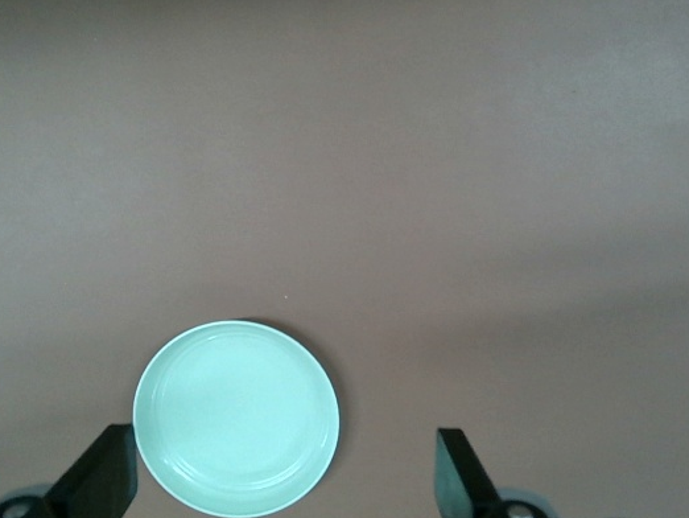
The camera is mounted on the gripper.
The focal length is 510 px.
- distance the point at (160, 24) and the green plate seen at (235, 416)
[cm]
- Around 38.5 centimetres.
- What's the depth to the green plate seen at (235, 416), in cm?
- Estimated at 50.9 centimetres.
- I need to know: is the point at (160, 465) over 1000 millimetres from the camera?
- No
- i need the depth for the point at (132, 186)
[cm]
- Depth: 48.4 centimetres.
